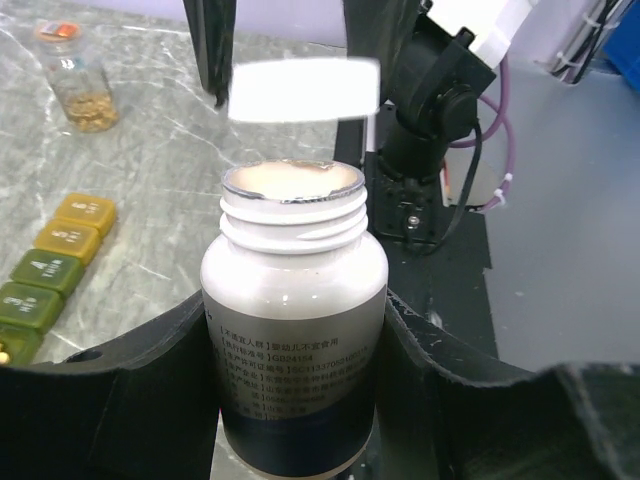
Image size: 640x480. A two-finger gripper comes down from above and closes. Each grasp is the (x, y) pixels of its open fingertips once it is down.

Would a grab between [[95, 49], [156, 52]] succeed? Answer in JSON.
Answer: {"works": false, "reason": "finger_hits_object"}

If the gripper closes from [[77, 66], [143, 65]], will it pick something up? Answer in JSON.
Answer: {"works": false, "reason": "finger_hits_object"}

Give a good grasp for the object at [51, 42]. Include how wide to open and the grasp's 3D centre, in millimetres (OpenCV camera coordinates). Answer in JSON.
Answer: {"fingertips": [[20, 60], [118, 63]], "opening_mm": 85, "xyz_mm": [-233, -169, 364]}

